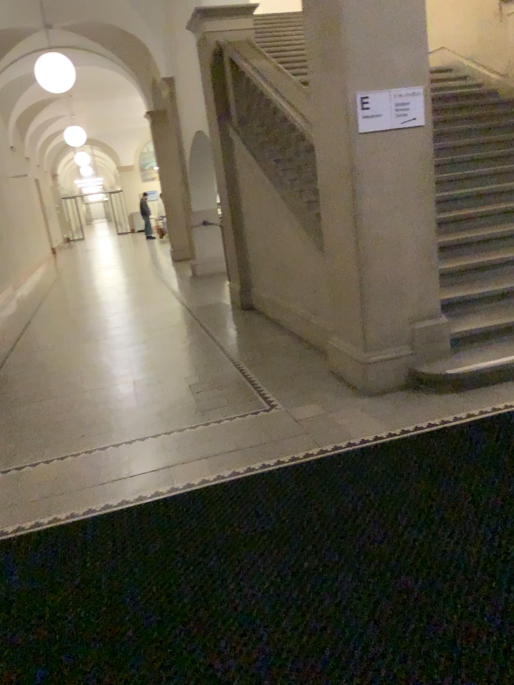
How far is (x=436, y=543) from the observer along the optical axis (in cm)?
214

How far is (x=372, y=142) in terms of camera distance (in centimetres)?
331

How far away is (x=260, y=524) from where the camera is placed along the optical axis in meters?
2.42

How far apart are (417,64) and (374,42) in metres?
0.29

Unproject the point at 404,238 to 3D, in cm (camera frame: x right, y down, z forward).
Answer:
(91, -60, 349)

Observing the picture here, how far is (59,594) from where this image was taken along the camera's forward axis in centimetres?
216

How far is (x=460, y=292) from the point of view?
4180mm

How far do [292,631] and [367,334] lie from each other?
2091 mm

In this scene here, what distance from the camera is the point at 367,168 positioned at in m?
3.34

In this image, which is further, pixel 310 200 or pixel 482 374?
pixel 310 200

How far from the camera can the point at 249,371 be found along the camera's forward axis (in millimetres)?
4441

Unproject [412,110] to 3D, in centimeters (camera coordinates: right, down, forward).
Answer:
(91, -132, 331)

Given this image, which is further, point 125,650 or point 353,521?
point 353,521

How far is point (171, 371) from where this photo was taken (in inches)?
185

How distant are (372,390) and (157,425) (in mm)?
1397

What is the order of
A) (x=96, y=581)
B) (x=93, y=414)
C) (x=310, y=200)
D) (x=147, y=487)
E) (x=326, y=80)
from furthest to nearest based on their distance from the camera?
(x=310, y=200) > (x=93, y=414) > (x=326, y=80) > (x=147, y=487) > (x=96, y=581)

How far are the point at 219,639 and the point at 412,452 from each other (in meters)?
1.43

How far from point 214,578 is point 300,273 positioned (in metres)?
3.21

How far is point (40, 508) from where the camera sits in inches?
110

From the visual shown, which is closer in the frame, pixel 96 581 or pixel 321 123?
pixel 96 581

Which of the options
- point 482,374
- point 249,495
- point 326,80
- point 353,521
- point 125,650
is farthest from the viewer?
point 482,374

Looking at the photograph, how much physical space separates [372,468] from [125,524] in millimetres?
1190

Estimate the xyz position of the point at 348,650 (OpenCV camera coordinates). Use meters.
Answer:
(0.28, 0.96, 1.72)
